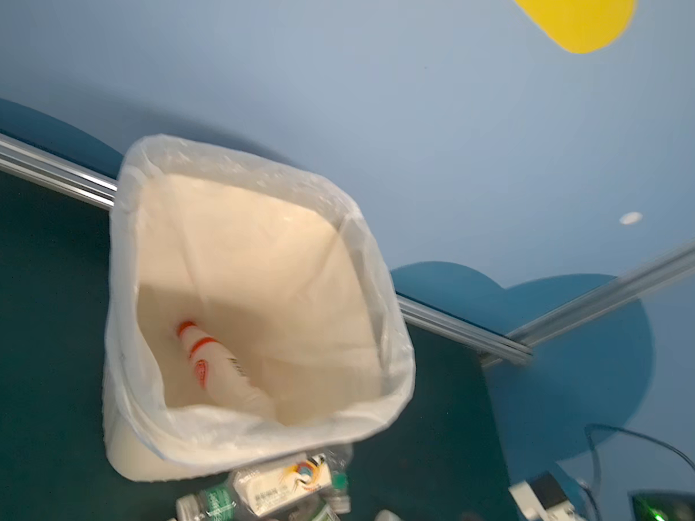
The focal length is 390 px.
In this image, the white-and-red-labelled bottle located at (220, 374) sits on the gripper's left.
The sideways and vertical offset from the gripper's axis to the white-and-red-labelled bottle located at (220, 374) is 9 cm left and 19 cm down.
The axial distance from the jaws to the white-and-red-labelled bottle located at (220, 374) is 31 cm.
